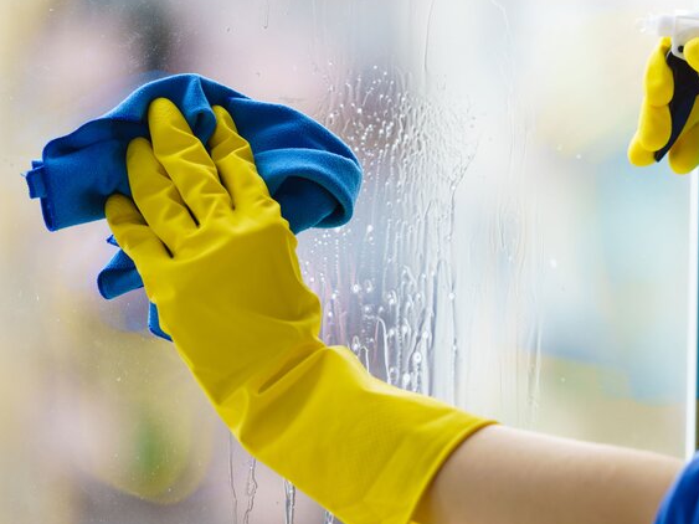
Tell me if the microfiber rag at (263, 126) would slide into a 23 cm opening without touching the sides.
Yes
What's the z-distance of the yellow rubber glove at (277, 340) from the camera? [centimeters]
Looks like 69.6 cm.
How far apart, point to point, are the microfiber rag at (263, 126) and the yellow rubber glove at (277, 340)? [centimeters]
Close to 15.4 cm.
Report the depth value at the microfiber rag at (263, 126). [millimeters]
Around 797 mm.
